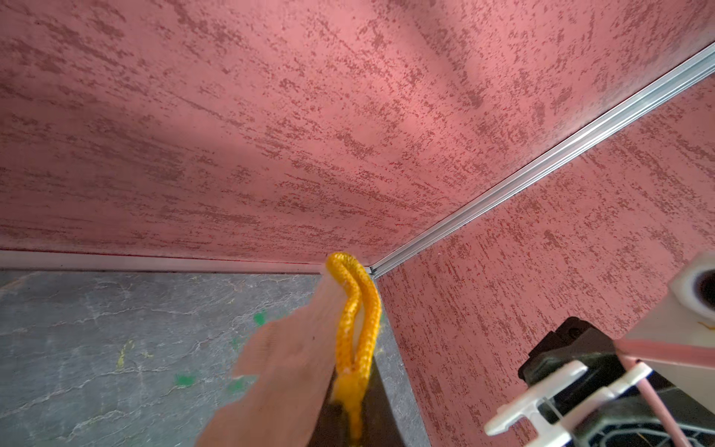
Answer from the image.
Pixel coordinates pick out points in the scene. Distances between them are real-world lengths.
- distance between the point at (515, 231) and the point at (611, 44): 36.9 cm
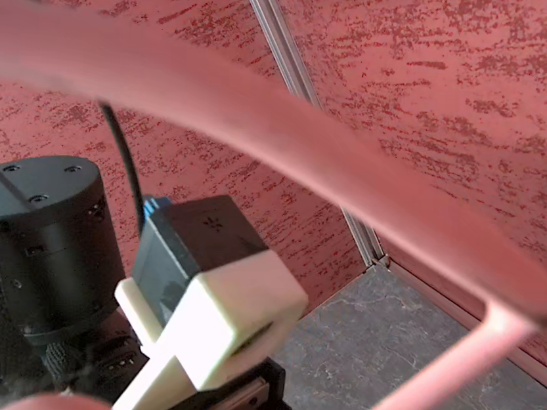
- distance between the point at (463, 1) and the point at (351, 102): 31.2 cm
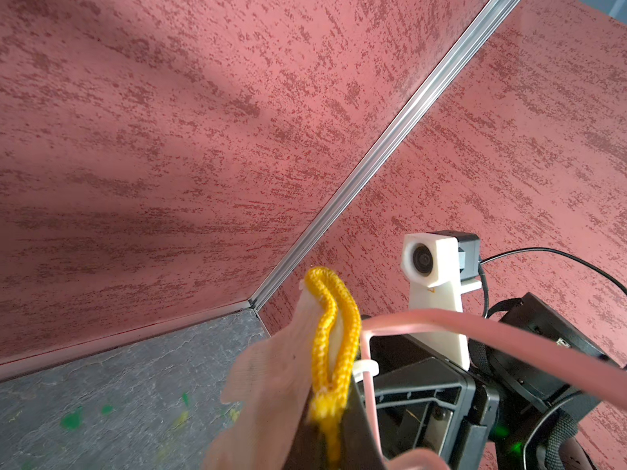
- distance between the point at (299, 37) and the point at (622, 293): 61.4 cm
